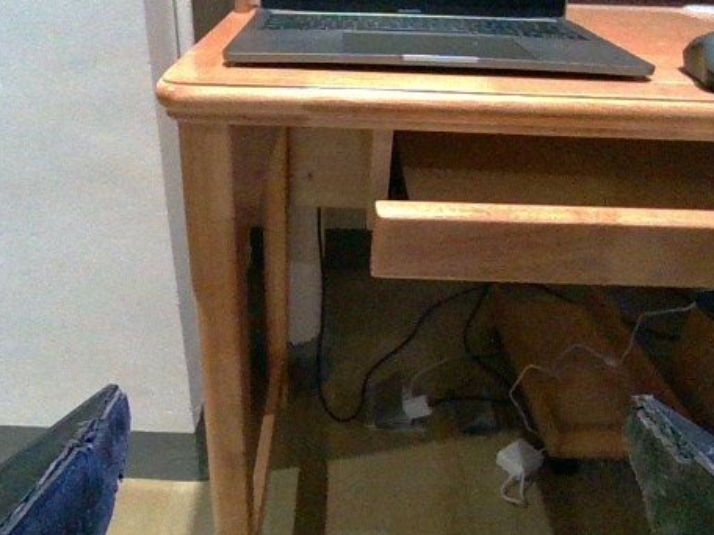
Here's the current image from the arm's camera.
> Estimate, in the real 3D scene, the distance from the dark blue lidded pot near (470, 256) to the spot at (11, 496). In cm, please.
No dark blue lidded pot in view.
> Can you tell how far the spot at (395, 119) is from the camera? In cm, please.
40.5 cm.
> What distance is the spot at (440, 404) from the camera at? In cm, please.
119.9 cm.
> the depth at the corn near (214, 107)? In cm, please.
Corn not found.
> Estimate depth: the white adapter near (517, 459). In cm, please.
106.5 cm.
